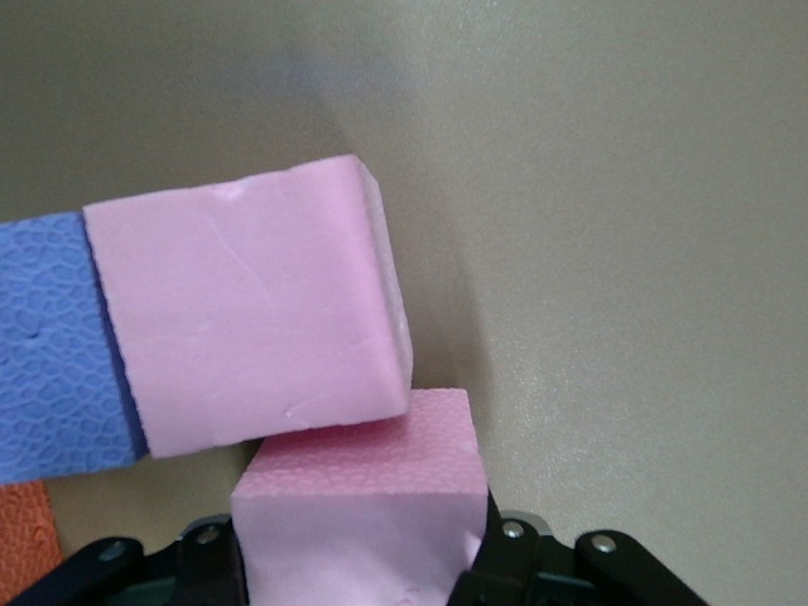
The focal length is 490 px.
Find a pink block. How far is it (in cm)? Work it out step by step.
Location: (360, 525)
Endpoints: (231, 497), (486, 497)
Apparent size = 486 − 231 = 255 px
Actual size ≈ 5.7 cm
Distance = focal length × actual size ÷ apparent size = 490 × 5.7 ÷ 255 = 11.0 cm
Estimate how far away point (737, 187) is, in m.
0.163
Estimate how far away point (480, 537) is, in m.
0.112
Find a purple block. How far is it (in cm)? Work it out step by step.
Location: (52, 347)
Endpoints: (38, 219), (74, 472)
Apparent size = √((74 − 38)² + (472 − 219)²) = 256 px
Actual size ≈ 5.8 cm
Distance = focal length × actual size ÷ apparent size = 490 × 5.8 ÷ 256 = 11.1 cm
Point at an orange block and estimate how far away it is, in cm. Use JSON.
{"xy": [25, 537], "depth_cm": 16.3}
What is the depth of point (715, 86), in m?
0.159
